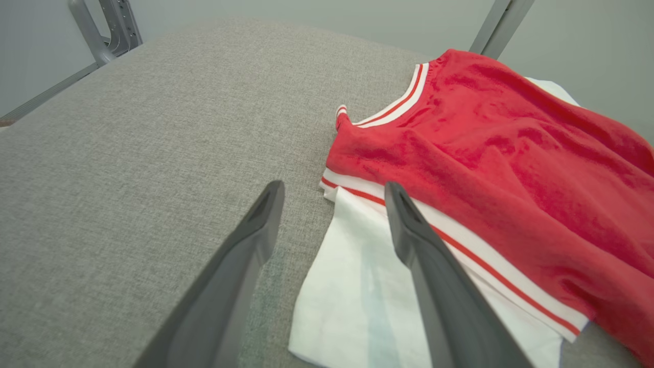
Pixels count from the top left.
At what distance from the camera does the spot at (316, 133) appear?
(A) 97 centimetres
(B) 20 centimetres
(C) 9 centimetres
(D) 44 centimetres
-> (B)
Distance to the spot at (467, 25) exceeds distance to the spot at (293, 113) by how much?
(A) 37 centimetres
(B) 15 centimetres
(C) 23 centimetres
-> (A)
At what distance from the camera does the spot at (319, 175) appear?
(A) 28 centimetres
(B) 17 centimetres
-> (B)
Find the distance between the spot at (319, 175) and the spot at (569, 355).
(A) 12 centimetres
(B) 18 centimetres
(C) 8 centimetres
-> (B)
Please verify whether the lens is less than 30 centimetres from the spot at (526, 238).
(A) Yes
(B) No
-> (A)
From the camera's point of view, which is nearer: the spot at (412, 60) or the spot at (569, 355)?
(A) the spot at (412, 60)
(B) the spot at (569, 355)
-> (B)
